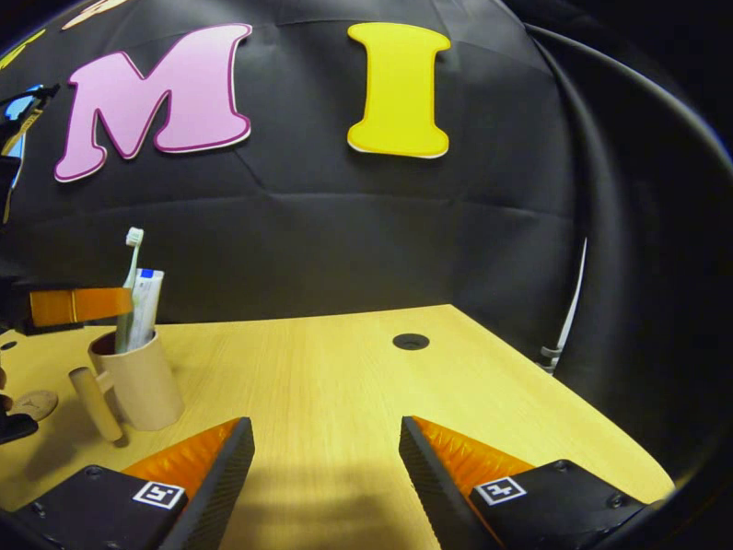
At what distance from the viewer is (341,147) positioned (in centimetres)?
40.4

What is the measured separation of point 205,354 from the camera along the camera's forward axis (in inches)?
13.57

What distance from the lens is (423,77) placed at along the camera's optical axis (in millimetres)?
373

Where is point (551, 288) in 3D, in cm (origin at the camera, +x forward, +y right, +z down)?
(57.3, 41.9, 2.8)

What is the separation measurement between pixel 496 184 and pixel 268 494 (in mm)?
565

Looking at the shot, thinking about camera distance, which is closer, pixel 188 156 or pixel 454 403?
pixel 454 403

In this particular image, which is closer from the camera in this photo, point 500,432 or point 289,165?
point 500,432

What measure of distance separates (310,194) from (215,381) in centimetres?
31.9

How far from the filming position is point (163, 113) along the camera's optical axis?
0.302 m

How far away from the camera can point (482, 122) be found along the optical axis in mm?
423

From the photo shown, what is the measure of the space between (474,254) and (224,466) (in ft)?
1.708

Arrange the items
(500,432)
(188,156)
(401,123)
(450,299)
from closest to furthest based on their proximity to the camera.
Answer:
(500,432) → (188,156) → (401,123) → (450,299)

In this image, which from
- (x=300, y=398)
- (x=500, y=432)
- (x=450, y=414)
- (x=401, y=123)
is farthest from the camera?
(x=401, y=123)

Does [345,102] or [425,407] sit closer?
[425,407]

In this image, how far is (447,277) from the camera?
0.529 meters

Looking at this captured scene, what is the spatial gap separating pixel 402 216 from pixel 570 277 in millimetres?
449

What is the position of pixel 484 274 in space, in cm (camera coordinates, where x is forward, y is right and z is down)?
(53.8, 22.9, -0.4)

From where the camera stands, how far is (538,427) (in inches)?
7.86

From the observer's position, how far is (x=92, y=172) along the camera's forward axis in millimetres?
289

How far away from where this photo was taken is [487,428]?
0.208 m

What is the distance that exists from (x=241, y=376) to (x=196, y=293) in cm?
22.8

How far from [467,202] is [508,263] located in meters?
0.164

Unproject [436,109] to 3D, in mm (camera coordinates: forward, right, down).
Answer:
(402, 124, -303)
